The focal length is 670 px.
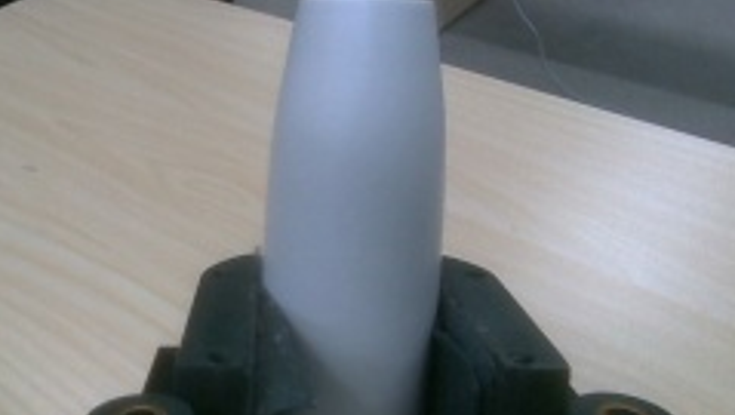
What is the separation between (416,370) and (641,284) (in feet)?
0.69

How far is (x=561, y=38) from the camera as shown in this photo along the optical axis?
194.8 cm

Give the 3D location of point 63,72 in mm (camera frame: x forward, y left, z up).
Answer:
(398, 187, 84)

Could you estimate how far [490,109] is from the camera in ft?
1.23

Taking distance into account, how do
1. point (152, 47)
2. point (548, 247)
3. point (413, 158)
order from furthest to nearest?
point (152, 47) → point (548, 247) → point (413, 158)

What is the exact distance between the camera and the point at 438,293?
0.10 metres

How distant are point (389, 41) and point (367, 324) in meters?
0.04

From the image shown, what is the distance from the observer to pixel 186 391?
70 mm

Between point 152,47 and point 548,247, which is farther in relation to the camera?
point 152,47

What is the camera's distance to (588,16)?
80.97 inches

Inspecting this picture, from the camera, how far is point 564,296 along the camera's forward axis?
270mm

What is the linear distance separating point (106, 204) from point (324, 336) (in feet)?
0.81

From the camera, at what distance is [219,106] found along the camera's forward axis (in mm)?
370

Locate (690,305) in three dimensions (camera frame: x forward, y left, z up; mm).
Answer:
(269, -121, -38)

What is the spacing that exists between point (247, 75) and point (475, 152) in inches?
5.67

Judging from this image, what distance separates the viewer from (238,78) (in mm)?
394

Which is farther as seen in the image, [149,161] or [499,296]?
[149,161]

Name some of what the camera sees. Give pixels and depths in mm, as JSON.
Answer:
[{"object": "upright white electric toothbrush", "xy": [352, 219], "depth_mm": 85}]
